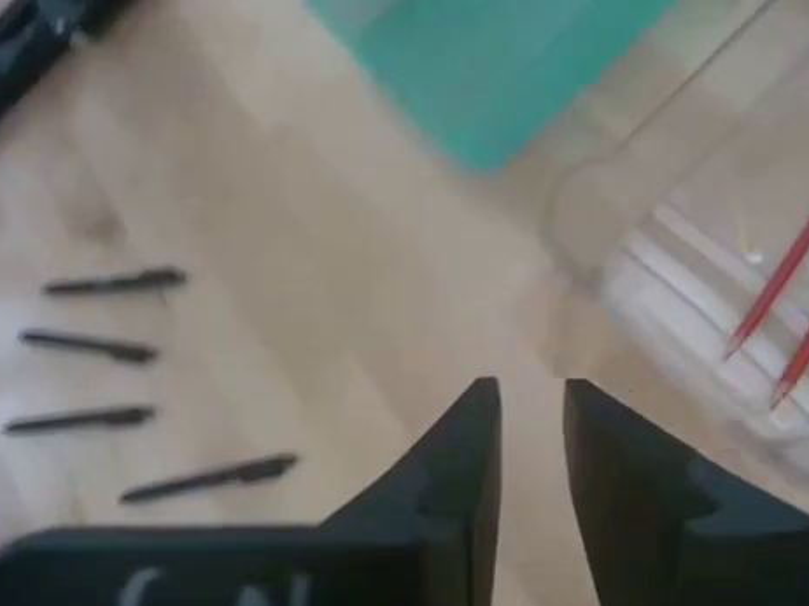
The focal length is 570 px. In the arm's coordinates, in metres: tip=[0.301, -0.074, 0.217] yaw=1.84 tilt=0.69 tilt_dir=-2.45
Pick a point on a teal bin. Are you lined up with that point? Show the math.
Teal bin: pixel (482, 63)
Where the gripper would land if lowered straight down: (638, 450)
Gap right in the picture ≈ -0.083 m
Gap up in the picture ≈ 0.251 m
Picture right, in the arm's axes = (cos(yaw), sin(yaw)) = (cos(1.84), sin(1.84)) = (-0.266, 0.964)
Picture up, in the arm's axes = (-sin(yaw), cos(yaw)) = (-0.964, -0.266)
Move = gap right × picture right + gap up × picture up = -0.083 × (-0.266, 0.964) + 0.251 × (-0.964, -0.266) = (-0.220, -0.147) m
Target = tip + move = (0.301, -0.074) + (-0.220, -0.147) = (0.081, -0.221) m
Length of the move = √((-0.220)² + (-0.147)²) = 0.265 m
Lined up (within 0.02 m)? 0.265 ≥ 0.02, so no
